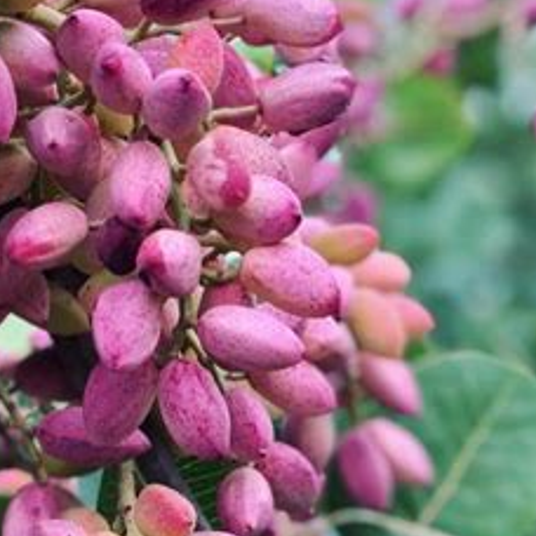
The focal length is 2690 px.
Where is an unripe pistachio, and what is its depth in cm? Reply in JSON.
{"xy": [81, 445], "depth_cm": 58.4}
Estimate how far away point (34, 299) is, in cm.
57.8
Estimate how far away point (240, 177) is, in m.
0.55
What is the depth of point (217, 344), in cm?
56.1
